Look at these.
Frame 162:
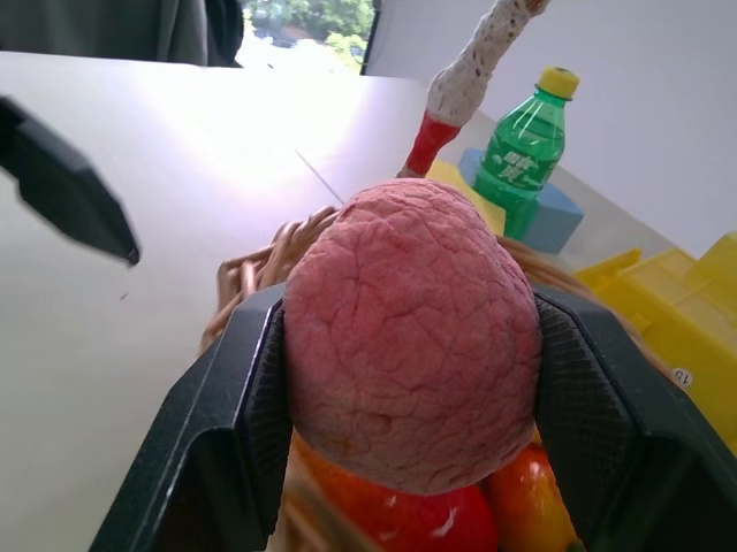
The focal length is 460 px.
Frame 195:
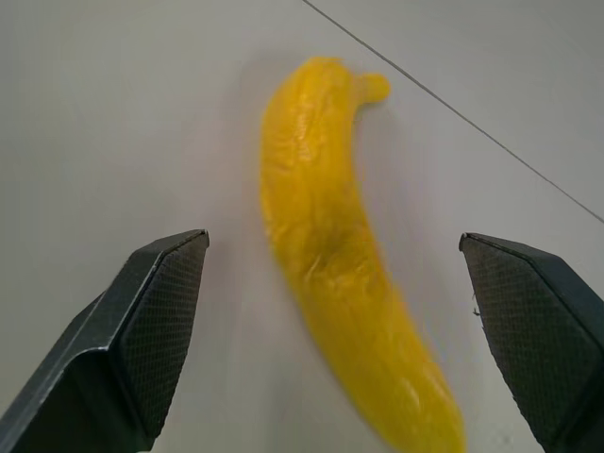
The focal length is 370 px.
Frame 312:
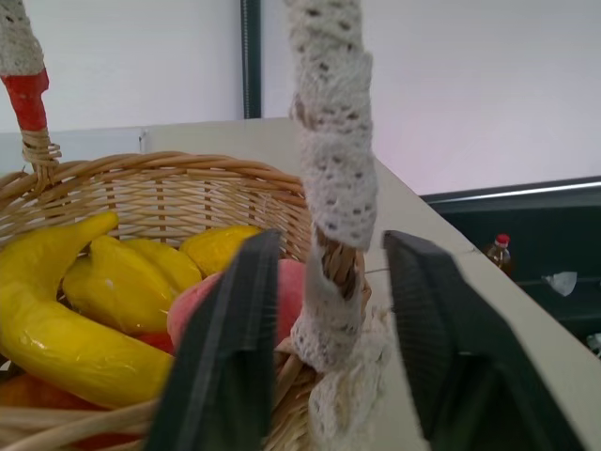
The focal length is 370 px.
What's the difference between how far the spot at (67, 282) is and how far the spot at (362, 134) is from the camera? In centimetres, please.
about 13cm
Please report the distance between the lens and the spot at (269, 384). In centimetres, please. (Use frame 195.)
about 12cm
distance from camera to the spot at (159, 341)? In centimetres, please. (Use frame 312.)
about 19cm
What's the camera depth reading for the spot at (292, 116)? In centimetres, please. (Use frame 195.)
about 13cm
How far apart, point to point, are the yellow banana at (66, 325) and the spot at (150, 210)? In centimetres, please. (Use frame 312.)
about 11cm
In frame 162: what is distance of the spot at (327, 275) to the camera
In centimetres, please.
about 8cm
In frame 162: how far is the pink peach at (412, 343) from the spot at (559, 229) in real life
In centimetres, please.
about 43cm
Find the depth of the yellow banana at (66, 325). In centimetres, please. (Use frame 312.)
about 17cm
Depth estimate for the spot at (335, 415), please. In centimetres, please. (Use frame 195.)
about 12cm
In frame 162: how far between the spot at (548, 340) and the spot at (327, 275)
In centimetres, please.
about 4cm
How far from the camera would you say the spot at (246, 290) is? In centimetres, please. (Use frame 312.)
about 7cm
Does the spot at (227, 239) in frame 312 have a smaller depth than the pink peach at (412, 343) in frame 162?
nope
